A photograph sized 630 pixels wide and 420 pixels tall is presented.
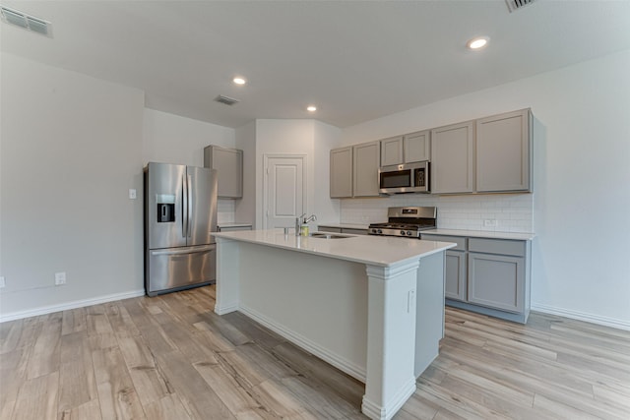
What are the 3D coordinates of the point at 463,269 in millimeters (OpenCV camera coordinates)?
(1672, 666, 3051)

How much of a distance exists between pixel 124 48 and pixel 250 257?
2370 mm

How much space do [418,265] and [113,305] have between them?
3440mm

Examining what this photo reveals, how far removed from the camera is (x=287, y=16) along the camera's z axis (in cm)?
217

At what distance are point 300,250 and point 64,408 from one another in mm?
1616

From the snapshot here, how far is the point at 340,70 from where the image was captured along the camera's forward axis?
118 inches

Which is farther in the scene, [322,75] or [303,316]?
[322,75]

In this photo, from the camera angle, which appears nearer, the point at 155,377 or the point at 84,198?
the point at 155,377

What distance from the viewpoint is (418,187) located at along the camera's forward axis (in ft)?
12.1

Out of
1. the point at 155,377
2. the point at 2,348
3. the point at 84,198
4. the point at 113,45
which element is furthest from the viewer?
the point at 84,198

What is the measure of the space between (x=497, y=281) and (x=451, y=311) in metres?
0.60

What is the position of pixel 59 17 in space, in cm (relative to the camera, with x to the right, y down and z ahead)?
(-208, -157, 220)

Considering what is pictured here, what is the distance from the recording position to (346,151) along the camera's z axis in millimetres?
4668

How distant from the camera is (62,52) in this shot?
2701 millimetres

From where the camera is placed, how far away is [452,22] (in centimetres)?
220

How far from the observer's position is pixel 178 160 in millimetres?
4496

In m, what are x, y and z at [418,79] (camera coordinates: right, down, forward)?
(1.22, -1.54, 3.18)

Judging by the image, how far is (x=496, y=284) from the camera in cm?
284

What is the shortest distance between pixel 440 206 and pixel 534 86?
1712mm

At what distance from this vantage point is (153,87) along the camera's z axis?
3.42m

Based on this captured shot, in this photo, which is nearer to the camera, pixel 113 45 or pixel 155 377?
pixel 155 377

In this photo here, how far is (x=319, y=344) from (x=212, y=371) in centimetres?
79

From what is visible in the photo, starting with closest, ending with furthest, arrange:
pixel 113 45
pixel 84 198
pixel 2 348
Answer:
pixel 2 348, pixel 113 45, pixel 84 198
